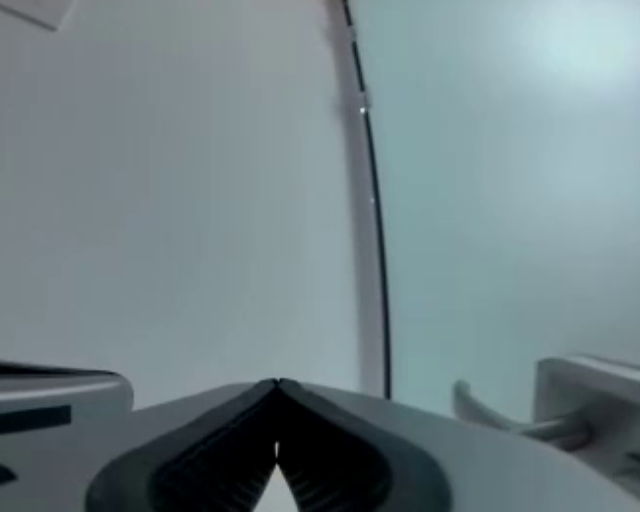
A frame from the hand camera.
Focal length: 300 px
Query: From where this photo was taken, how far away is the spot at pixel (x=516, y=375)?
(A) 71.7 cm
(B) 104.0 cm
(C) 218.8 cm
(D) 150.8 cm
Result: (A)
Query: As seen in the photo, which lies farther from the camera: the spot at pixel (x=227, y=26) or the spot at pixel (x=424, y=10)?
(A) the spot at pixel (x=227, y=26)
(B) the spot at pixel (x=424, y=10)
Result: (B)
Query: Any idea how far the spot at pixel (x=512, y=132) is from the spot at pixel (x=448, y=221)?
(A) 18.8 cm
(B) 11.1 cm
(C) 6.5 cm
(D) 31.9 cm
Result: (D)
